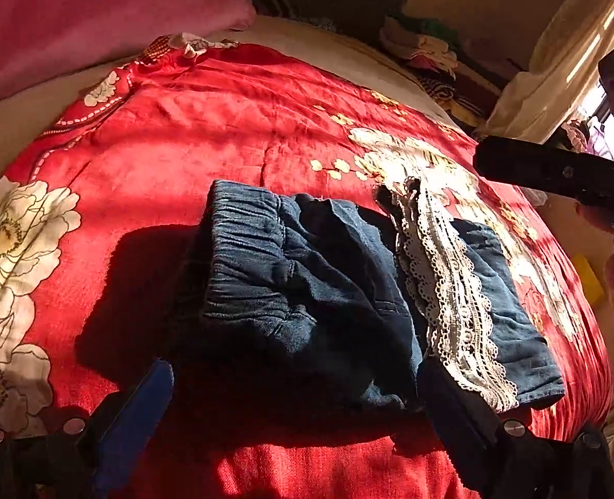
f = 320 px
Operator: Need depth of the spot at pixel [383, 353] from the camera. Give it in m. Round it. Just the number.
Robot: 0.14
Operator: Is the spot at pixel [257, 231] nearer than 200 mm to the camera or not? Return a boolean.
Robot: True
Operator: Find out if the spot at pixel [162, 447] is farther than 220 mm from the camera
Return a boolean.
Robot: False
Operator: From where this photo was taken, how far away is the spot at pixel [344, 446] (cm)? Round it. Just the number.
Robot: 15
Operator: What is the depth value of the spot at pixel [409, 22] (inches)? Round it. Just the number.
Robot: 60
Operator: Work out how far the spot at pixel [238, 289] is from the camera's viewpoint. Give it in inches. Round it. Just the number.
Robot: 5
